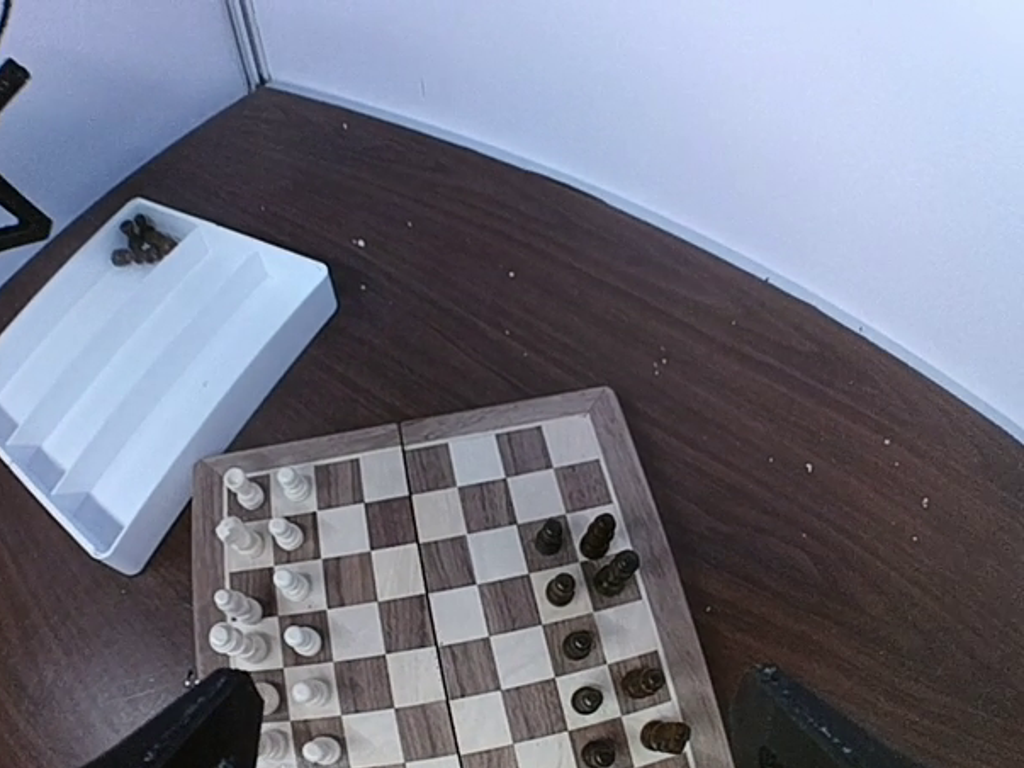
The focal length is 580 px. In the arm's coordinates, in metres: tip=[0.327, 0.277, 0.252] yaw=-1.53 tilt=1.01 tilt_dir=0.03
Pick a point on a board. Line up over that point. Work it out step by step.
Board: pixel (452, 717)
Where the gripper would land: (497, 737)
Error right in the image ≈ -0.024 m
Error up in the image ≈ 0.011 m
Image right, in the arm's axes = (cos(yaw), sin(yaw)) = (cos(-1.53), sin(-1.53)) = (0.041, -0.999)
Image up, in the arm's axes = (-sin(yaw), cos(yaw)) = (0.999, 0.041)
Move = error right × image right + error up × image up = -0.024 × (0.041, -0.999) + 0.011 × (0.999, 0.041) = (0.010, 0.024) m
Target = tip + move = (0.327, 0.277) + (0.010, 0.024) = (0.337, 0.301) m
Length of the move = √(0.010² + 0.024²) = 0.026 m
Lined up before moving (within 0.02 m)? 0.026 ≥ 0.02, so no
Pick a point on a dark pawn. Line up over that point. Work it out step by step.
Dark pawn: pixel (595, 542)
Where the gripper would land: (497, 737)
Error right in the image ≈ 0.055 m
Error up in the image ≈ 0.102 m
Image right, in the arm's axes = (cos(yaw), sin(yaw)) = (cos(-1.53), sin(-1.53)) = (0.041, -0.999)
Image up, in the arm's axes = (-sin(yaw), cos(yaw)) = (0.999, 0.041)
Move = error right × image right + error up × image up = 0.055 × (0.041, -0.999) + 0.102 × (0.999, 0.041) = (0.104, -0.051) m
Target = tip + move = (0.327, 0.277) + (0.104, -0.051) = (0.431, 0.226) m
Length of the move = √(0.104² + (-0.051)²) = 0.116 m
Lined up before moving (within 0.02 m)? 0.116 ≥ 0.02, so no
